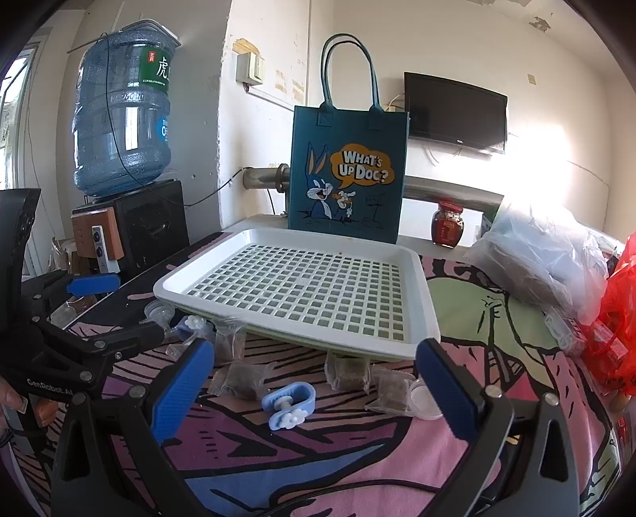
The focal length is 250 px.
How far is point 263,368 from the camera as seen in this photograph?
0.606ft

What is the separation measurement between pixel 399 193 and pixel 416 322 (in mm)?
325

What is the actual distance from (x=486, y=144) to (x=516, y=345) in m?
1.543

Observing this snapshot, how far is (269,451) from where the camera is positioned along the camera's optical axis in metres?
0.131

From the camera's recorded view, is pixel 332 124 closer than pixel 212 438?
No

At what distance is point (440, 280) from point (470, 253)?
0.408ft

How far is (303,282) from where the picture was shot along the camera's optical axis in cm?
32.4

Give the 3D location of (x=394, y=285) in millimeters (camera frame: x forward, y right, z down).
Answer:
(326, 111, 23)

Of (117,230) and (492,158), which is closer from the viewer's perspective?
(117,230)

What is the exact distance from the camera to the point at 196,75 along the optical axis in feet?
1.375

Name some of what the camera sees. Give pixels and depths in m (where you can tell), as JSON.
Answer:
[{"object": "large water bottle", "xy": [123, 111]}, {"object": "grey plastic bag", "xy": [545, 255]}, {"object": "blue cartoon tote bag", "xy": [350, 171], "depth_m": 0.498}, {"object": "black dispenser", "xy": [151, 223], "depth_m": 0.438}, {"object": "small round clear lid", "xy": [425, 400]}, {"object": "red plastic bag", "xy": [616, 326]}]

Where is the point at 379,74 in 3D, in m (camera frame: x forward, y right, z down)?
(1.206, 0.432, -1.289)

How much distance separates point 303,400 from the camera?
0.164 meters

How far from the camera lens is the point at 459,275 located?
1.223 feet

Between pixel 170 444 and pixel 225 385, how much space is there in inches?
2.73

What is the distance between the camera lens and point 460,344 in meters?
0.227

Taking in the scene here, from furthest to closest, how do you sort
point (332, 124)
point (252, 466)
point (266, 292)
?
point (332, 124) > point (266, 292) > point (252, 466)

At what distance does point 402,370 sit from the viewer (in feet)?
0.658
